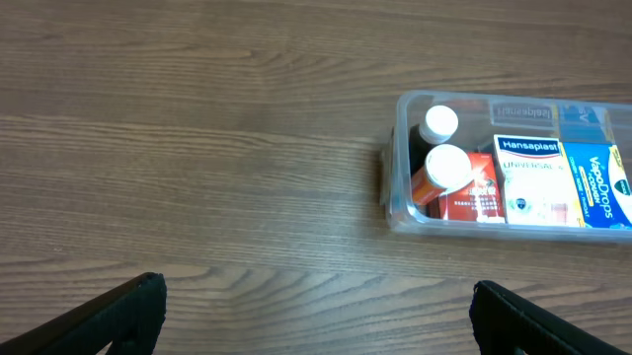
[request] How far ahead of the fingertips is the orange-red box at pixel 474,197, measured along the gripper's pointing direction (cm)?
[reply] approx. 22.6 cm
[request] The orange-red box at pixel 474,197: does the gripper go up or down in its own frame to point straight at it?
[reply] down
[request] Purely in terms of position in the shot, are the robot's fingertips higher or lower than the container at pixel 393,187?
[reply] lower
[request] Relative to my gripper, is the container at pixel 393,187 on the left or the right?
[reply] right
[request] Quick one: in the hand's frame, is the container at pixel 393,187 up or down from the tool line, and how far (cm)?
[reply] down 7.4 cm
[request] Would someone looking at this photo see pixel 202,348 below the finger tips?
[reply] yes
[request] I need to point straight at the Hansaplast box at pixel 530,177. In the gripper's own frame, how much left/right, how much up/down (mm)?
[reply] right 231 mm and down 79 mm
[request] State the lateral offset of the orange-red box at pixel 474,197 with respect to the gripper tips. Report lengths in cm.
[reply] right 16.7 cm
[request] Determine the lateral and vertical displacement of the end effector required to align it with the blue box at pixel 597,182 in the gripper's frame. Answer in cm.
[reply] right 32.1 cm and down 9.2 cm
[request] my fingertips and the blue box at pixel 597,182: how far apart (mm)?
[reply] approx. 420 mm
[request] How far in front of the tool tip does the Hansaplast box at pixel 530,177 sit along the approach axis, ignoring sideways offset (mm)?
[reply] approx. 240 mm
